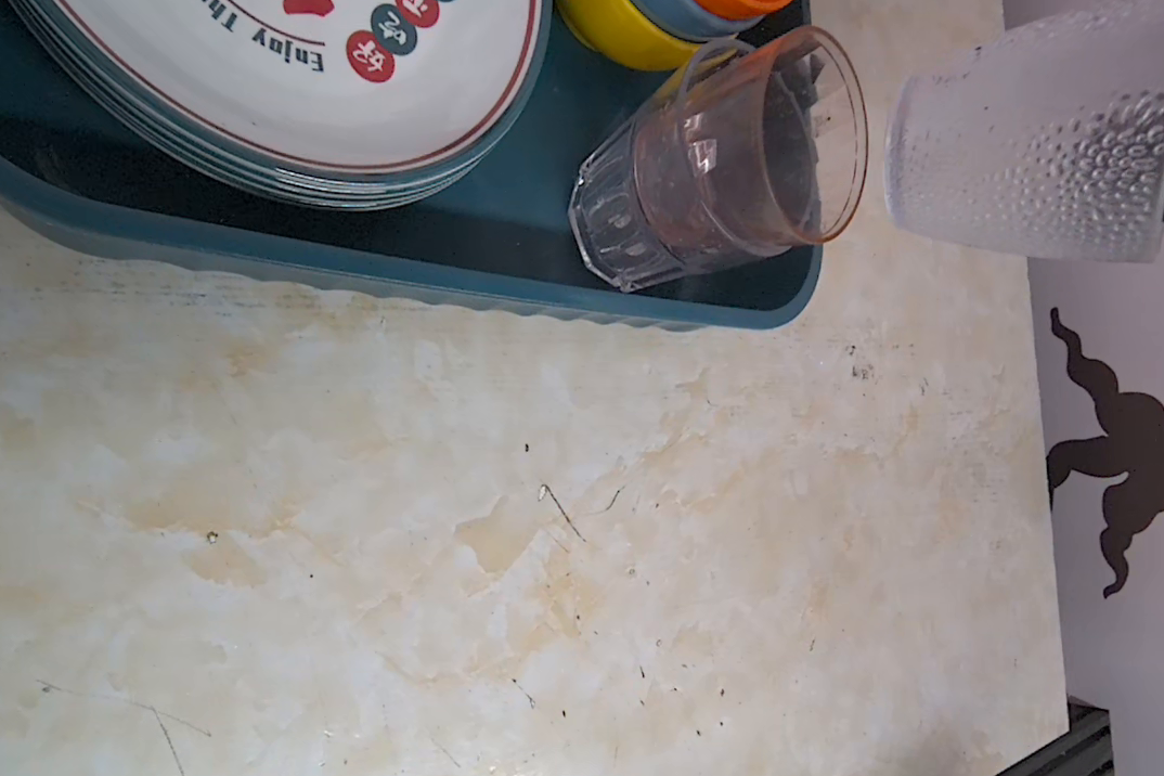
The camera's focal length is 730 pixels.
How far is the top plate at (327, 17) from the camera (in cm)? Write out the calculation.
Physical size ≈ 16.8 cm
Edges: (74, 25), (544, 25)
Size in the image = 544 - 74 = 470 px
Distance from the camera = focal length * physical size / size in the image = 730 * 16.8 / 470 = 26.1 cm
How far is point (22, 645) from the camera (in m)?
0.23
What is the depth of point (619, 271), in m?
0.35
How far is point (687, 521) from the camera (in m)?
0.40
